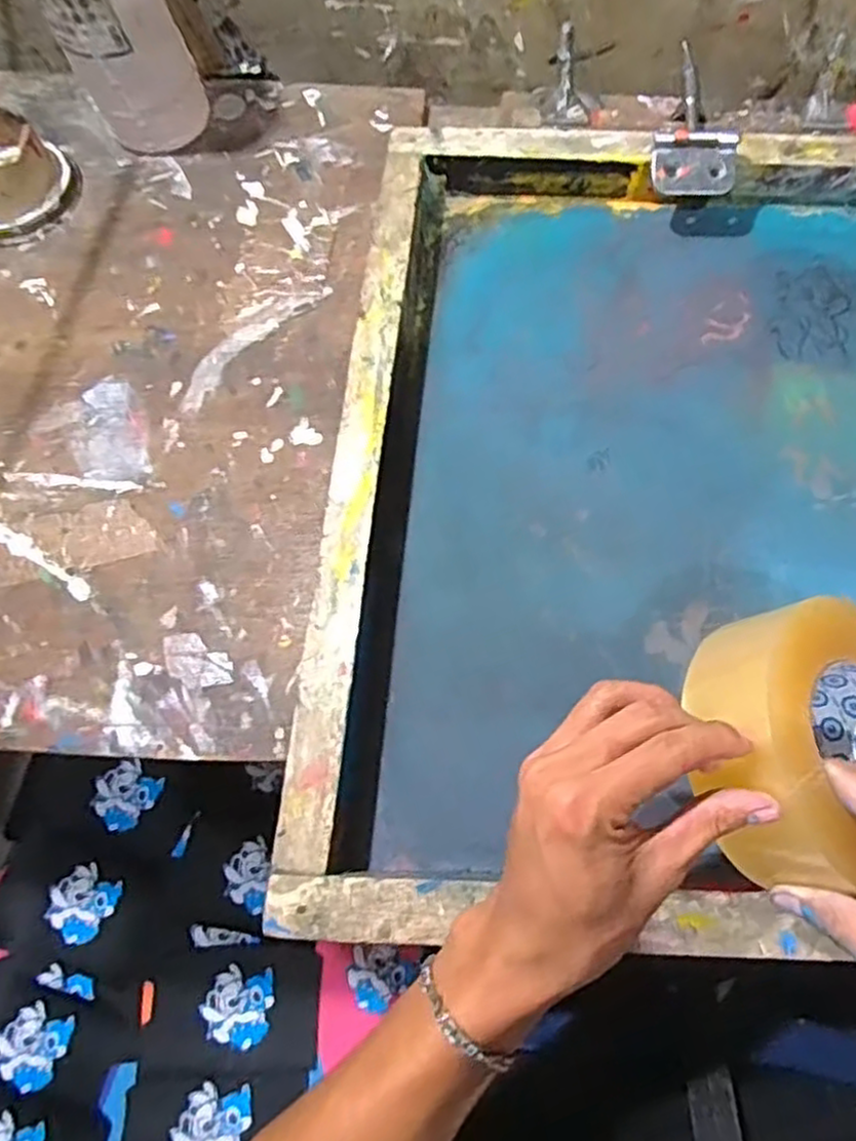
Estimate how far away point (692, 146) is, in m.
0.528
